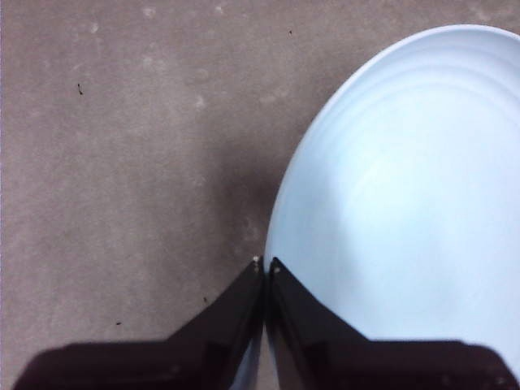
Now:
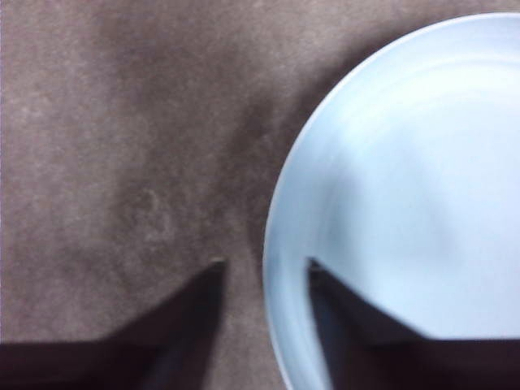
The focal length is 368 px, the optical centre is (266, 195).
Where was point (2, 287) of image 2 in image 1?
[175, 262]
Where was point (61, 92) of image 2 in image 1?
[207, 174]
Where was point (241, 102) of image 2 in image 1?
hidden
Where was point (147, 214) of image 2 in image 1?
[244, 230]
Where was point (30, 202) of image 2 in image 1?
[191, 223]
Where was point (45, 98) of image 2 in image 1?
[200, 177]
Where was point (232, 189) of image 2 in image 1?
hidden
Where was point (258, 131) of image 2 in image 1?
hidden
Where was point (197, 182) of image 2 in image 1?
[269, 216]
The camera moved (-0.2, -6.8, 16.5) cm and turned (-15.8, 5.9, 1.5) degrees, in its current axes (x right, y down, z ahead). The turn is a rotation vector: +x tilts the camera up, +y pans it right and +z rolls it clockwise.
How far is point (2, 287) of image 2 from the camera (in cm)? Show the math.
Same point in image 1: (175, 262)
Lens distortion: small
Corrected for the turn = (175, 262) rotated by (15.8, -5.9, -1.5) degrees = (135, 163)
Disparity in x = 135 − 2 = 133 px
Pixels from centre = 135 − 266 = -131 px
Depth = (focal length × move right − pixels from centre × move ahead) ÷ disparity = (368 × (-0.2) − (-131) × 16.5) ÷ 133 = (-73.6 − (-2161.5)) ÷ 133 = 2087.9 ÷ 133 = 15.7 cm
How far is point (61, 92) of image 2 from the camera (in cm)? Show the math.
Same point in image 1: (207, 174)
Lens distortion: small
Corrected for the turn = (207, 174) rotated by (15.8, -5.9, -1.5) degrees = (161, 68)
Disparity in x = 161 − 61 = 100 px
Pixels from centre = 161 − 266 = -105 px
Depth = (focal length × move right − pixels from centre × move ahead) ÷ disparity = (368 × (-0.2) − (-105) × 16.5) ÷ 100 = (-73.6 − (-1732.5)) ÷ 100 = 1658.9 ÷ 100 = 16.6 cm
